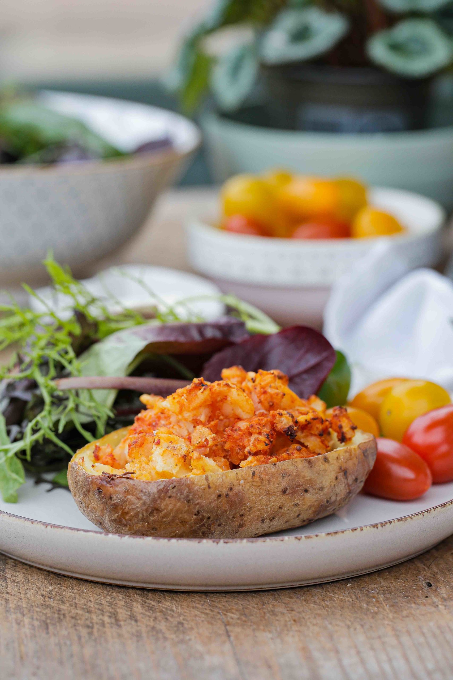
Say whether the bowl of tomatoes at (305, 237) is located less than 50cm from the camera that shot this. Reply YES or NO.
NO
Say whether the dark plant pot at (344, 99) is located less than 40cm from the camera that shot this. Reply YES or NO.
NO
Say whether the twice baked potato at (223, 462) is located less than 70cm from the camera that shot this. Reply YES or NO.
YES
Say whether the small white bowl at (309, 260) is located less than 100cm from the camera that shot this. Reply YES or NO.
YES
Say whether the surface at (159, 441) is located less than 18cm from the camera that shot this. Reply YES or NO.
NO
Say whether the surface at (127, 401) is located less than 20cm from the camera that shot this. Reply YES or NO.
NO
